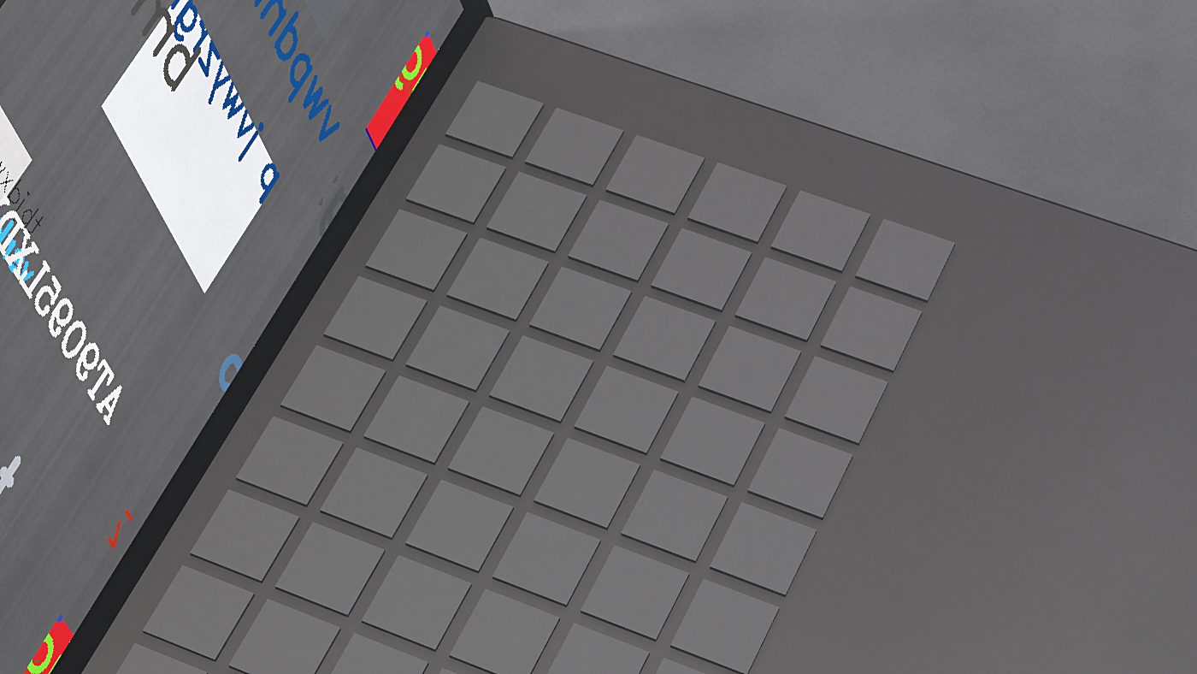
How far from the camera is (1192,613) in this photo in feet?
1.946

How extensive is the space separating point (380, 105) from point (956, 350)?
0.132m

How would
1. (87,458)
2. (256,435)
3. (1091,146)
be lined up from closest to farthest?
(87,458) → (256,435) → (1091,146)

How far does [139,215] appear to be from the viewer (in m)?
0.584

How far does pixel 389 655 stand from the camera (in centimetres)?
59.3

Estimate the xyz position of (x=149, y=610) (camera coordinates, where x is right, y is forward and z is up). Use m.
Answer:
(-0.088, 0.601, -0.053)

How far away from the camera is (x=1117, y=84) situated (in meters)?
0.683

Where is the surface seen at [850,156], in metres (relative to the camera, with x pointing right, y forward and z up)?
(0.054, 0.659, 0.038)

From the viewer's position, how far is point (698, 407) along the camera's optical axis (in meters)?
0.623

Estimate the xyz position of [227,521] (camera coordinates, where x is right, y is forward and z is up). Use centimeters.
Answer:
(-7.4, 61.1, -3.7)

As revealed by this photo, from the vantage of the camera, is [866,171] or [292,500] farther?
[866,171]

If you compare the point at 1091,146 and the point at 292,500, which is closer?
the point at 292,500

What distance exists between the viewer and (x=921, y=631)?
1.945ft

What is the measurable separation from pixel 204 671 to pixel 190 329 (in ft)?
0.220

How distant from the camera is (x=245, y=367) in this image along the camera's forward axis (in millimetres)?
625

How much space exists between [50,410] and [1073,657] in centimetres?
19.9

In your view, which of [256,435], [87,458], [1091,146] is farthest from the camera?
[1091,146]

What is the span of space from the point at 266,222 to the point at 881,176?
0.433 ft

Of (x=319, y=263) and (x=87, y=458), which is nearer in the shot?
(x=87, y=458)

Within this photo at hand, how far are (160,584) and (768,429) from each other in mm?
125

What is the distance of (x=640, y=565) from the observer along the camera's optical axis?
1.975 feet

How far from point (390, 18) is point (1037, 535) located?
0.569 feet

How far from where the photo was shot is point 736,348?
24.82 inches
